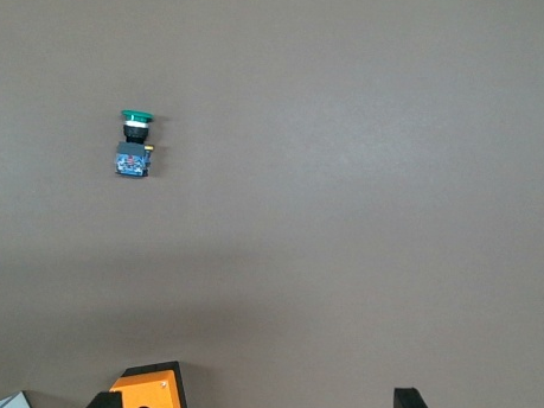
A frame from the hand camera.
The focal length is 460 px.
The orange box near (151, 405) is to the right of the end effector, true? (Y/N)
N
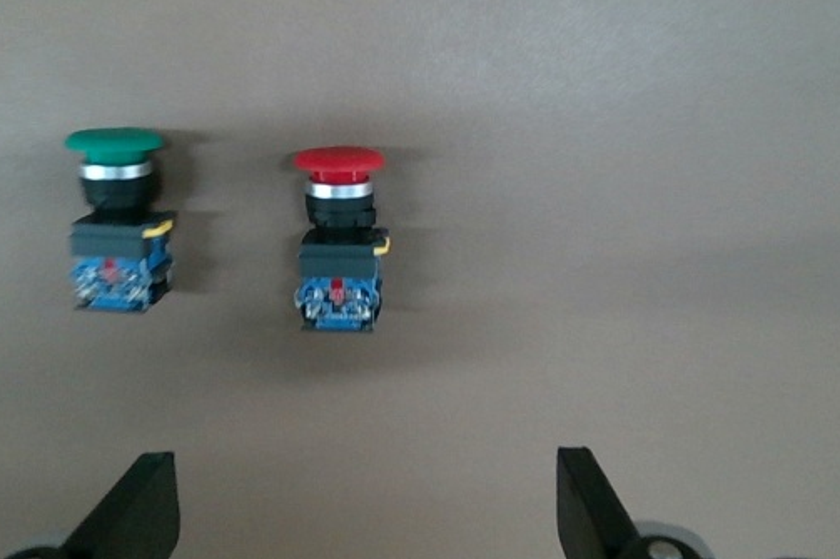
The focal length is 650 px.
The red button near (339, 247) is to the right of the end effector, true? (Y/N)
N
